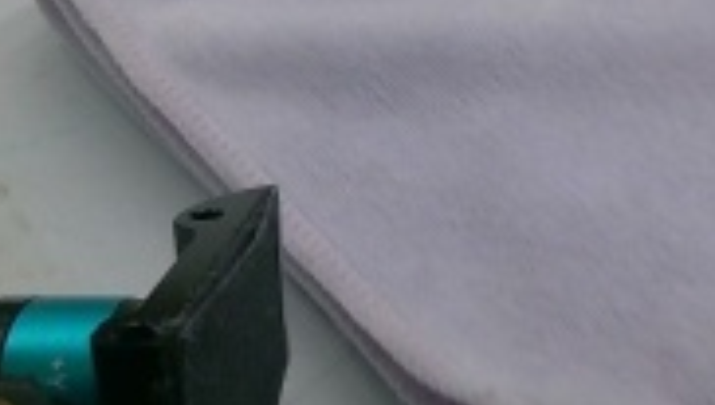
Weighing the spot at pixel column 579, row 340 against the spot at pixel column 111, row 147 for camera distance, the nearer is the spot at pixel column 579, row 340.
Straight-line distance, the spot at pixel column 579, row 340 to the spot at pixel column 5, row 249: 0.111 m.
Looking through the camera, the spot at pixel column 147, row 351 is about 0.071 m away.
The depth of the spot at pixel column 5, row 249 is 0.173 m.
